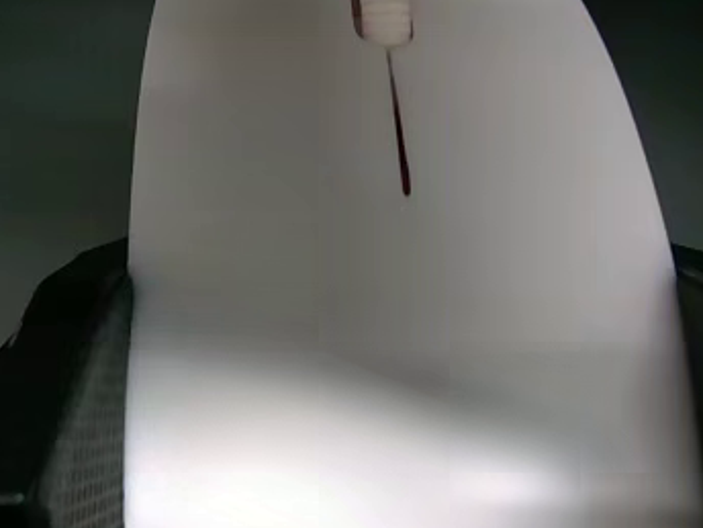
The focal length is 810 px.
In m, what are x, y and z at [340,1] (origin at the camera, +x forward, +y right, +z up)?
(0.097, -0.001, 0.033)

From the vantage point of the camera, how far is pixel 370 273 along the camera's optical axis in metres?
0.081

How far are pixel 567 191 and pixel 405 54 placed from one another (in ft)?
0.081

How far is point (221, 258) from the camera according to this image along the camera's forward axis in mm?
81

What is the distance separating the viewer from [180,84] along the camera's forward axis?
9.0cm

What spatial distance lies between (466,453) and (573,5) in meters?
0.060

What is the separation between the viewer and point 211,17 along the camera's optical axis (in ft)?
0.312

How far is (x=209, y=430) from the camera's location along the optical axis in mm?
76

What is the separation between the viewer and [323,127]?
0.089 meters

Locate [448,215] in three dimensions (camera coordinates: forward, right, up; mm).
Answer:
(85, 10, 5)

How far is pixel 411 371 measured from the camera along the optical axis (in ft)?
0.255

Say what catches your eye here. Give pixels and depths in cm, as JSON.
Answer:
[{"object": "mouse", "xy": [399, 303], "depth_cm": 8.0}]

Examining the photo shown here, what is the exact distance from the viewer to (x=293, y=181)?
0.280 feet
